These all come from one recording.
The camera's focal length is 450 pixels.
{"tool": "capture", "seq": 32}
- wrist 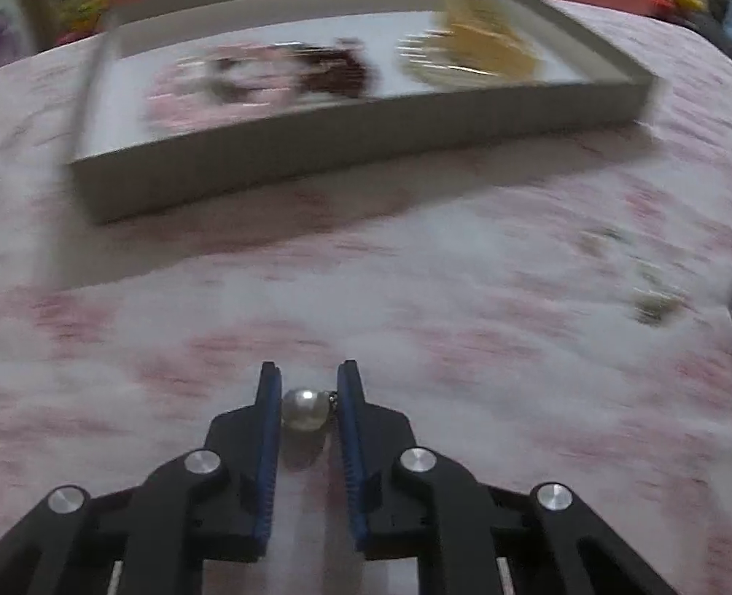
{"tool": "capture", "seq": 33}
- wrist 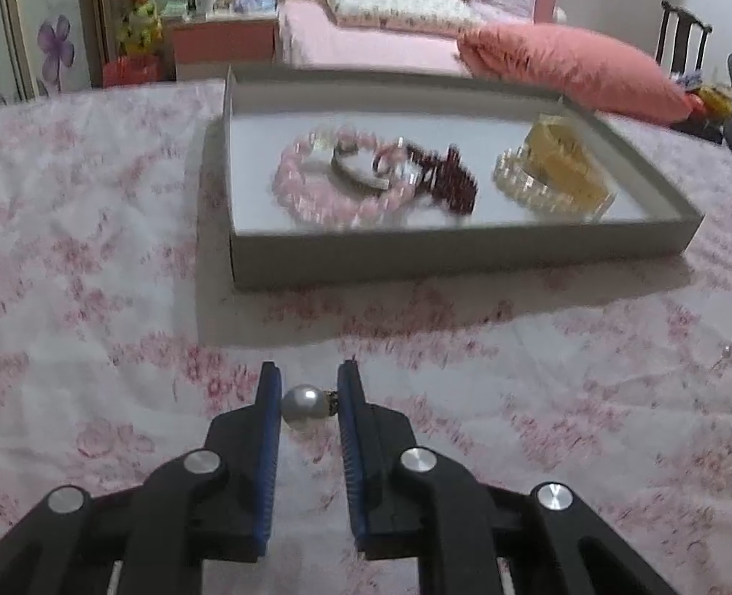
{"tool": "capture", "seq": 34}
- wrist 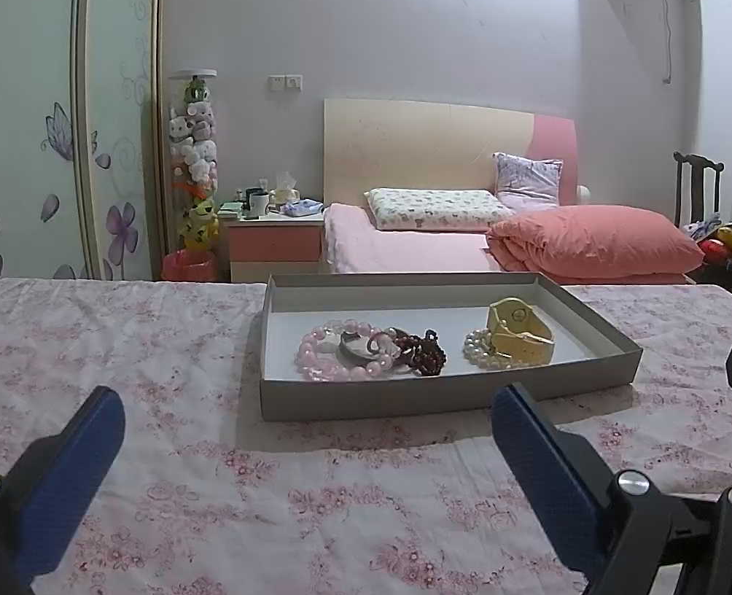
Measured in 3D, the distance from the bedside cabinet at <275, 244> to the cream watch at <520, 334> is 1781 millimeters.
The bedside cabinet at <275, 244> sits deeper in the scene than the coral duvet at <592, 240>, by 771 millimeters.
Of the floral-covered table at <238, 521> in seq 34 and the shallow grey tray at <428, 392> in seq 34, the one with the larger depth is the shallow grey tray.
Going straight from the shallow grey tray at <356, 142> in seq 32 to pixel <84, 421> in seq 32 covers 145 millimeters.
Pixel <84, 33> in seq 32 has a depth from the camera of 1358 millimeters.
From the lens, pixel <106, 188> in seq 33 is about 239 millimeters away.
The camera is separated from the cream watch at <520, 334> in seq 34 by 373 millimeters.
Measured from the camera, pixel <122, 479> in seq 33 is 133 millimeters away.
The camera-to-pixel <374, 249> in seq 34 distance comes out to 1699 millimeters.
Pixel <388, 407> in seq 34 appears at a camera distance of 310 millimeters.
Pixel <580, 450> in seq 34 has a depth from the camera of 82 millimeters.
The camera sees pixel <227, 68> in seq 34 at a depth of 2017 millimeters.
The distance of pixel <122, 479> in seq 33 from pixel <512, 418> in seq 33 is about 153 millimeters.
